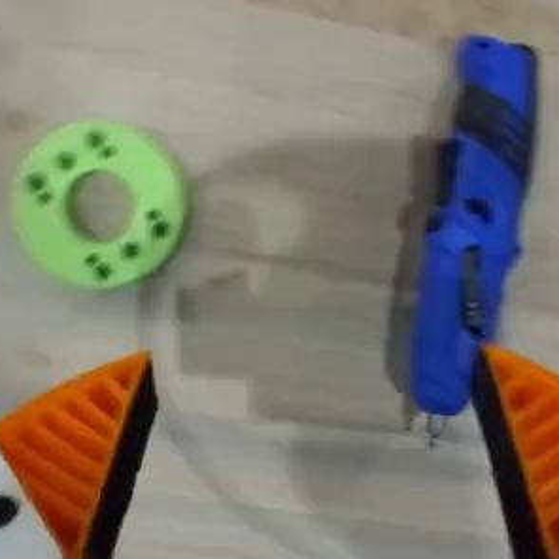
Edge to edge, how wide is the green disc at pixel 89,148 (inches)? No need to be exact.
4in

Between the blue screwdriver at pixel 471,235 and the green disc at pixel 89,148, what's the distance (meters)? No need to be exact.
0.21m

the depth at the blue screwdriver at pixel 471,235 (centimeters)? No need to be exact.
37cm

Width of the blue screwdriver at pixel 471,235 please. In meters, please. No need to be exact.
0.05m

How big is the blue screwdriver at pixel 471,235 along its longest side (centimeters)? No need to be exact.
22cm

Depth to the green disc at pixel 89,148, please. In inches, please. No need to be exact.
14in

